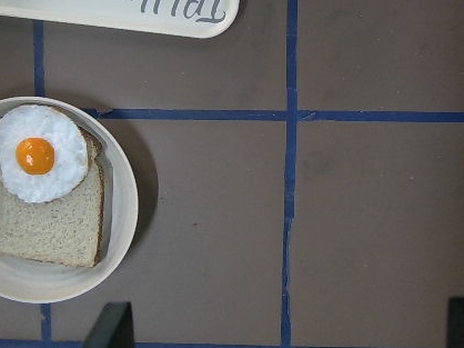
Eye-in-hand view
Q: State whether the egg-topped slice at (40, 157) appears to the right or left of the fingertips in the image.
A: Left.
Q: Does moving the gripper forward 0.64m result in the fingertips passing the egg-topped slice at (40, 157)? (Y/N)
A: Y.
